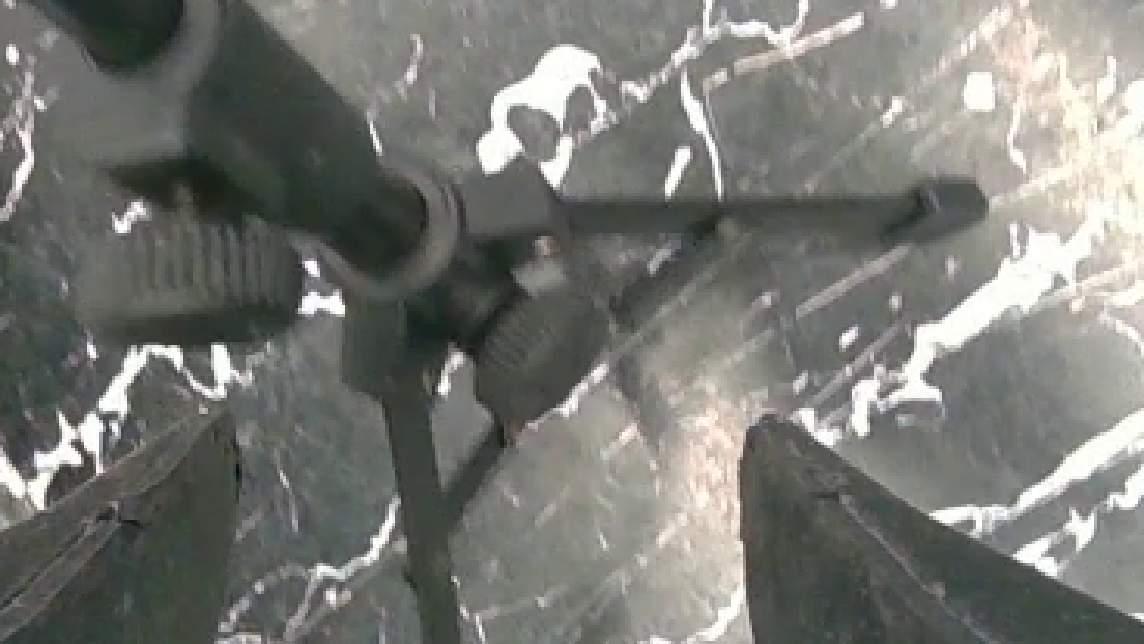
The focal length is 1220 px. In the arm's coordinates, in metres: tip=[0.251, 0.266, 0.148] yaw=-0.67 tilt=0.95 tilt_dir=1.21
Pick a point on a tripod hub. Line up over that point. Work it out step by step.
Tripod hub: at (399, 253)
Going straight down, the gripper lands at: (722, 383)
Gap right in the image ≈ -0.018 m
Gap up in the image ≈ 0.024 m
Image right, in the arm's axes = (cos(yaw), sin(yaw)) = (cos(-0.67), sin(-0.67)) = (0.784, -0.621)
Image up, in the arm's axes = (-sin(yaw), cos(yaw)) = (0.621, 0.784)
Move = gap right × image right + gap up × image up = -0.018 × (0.784, -0.621) + 0.024 × (0.621, 0.784) = (0.001, 0.030) m
New position = tip + move = (0.251, 0.266) + (0.001, 0.030) = (0.252, 0.296) m
Length of the move = √(0.001² + 0.030²) = 0.030 m
Already lined up (within 0.02 m)? 0.030 ≥ 0.02, so no
